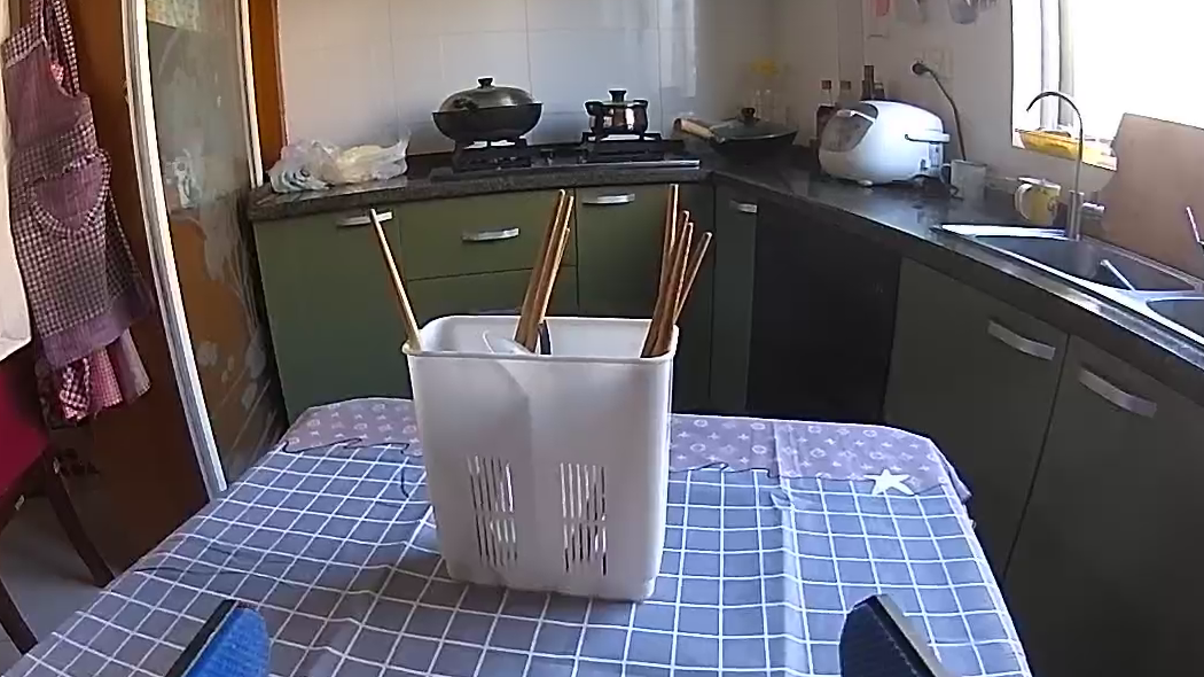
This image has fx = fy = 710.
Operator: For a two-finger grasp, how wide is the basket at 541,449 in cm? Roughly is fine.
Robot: 14
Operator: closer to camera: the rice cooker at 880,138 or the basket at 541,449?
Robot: basket
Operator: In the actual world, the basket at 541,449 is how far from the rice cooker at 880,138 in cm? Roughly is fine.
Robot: 151
